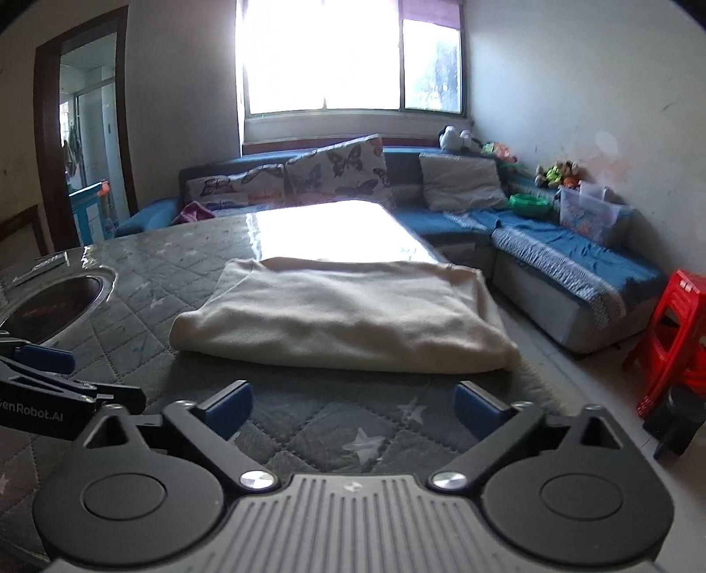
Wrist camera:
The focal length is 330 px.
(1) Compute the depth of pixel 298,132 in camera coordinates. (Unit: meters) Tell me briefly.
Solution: From where the picture was taken, pixel 298,132 is about 2.429 m away.
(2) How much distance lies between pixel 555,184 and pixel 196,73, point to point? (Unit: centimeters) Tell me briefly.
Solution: The estimated distance from pixel 196,73 to pixel 555,184 is 244.8 cm.
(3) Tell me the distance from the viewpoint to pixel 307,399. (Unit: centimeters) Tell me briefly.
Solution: Pixel 307,399 lies at roughly 21.7 cm from the camera.
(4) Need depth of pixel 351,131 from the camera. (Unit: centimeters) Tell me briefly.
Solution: The estimated depth of pixel 351,131 from the camera is 252.3 cm.
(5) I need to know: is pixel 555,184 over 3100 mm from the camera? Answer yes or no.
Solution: No.
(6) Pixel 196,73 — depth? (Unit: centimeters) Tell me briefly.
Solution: The distance from the camera to pixel 196,73 is 153.2 cm.
